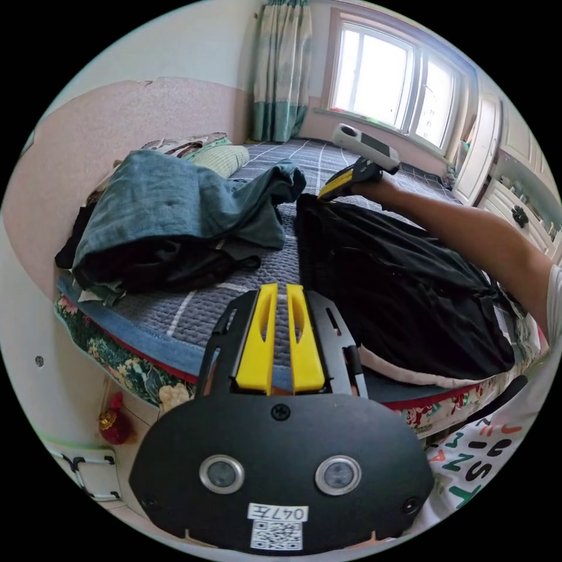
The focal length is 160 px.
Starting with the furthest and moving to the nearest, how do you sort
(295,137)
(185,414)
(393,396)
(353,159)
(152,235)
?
(295,137) → (353,159) → (152,235) → (393,396) → (185,414)

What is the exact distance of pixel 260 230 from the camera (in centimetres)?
32.2

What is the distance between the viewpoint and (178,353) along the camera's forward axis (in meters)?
0.20

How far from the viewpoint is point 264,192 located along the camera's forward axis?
288mm

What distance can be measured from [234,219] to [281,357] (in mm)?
266

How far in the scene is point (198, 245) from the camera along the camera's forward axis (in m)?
0.32

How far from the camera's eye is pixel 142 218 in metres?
0.22

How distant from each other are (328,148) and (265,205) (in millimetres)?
1709

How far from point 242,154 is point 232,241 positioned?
578 mm

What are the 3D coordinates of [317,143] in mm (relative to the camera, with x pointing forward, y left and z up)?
(1433, -388, 1602)

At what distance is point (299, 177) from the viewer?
32.3 cm

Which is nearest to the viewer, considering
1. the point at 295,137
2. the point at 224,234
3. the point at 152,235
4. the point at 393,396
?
the point at 393,396

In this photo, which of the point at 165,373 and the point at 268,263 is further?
the point at 268,263

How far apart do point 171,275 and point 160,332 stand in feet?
0.35

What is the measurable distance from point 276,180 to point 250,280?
196 mm

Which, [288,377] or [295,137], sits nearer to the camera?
[288,377]

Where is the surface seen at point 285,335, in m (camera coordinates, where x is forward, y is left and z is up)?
(0.228, -0.004, -0.072)

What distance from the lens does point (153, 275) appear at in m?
0.24

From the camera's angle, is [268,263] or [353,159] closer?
[268,263]

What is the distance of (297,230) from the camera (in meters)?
0.39

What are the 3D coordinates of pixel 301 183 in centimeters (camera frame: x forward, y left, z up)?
(35.0, -4.6, 24.2)

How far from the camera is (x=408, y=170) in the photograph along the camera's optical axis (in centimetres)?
135.0

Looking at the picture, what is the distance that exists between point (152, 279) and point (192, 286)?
0.258 feet
